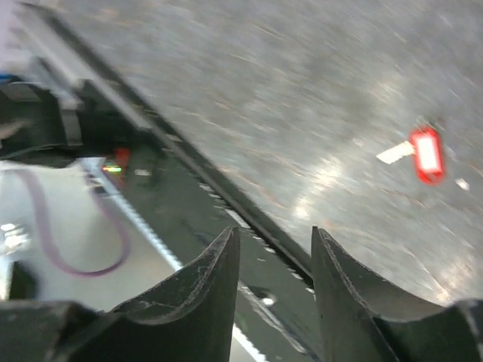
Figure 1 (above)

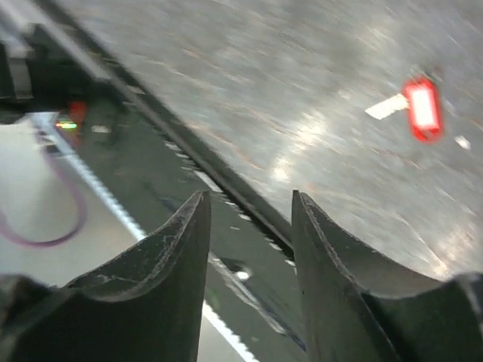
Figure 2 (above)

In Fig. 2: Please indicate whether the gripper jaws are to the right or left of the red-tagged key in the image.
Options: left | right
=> left
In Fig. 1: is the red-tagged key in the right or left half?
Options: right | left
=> right
